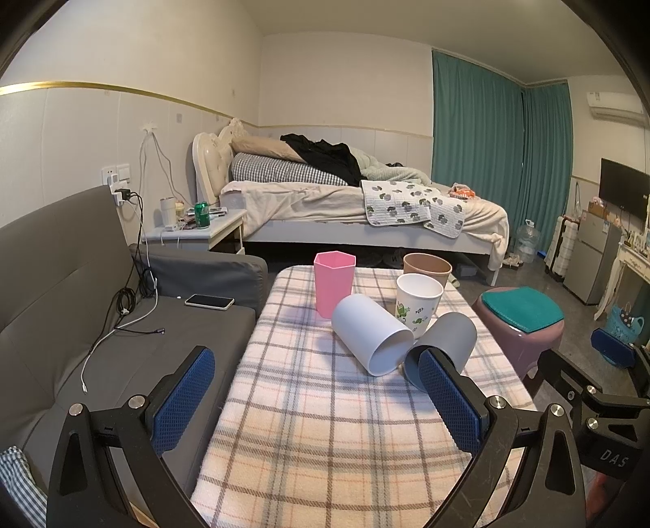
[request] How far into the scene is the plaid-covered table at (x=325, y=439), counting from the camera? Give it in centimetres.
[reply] Approximately 21.2 cm.
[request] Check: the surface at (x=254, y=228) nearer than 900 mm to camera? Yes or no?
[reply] no
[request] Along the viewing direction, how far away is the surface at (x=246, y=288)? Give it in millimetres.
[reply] 790 mm or so.
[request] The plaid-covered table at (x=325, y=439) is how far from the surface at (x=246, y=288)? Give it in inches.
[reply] 25.0 in or so.
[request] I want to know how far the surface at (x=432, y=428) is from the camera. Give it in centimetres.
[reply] It's about 21.4 cm away.
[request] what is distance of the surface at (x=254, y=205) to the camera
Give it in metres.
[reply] Depth: 1.436 m.
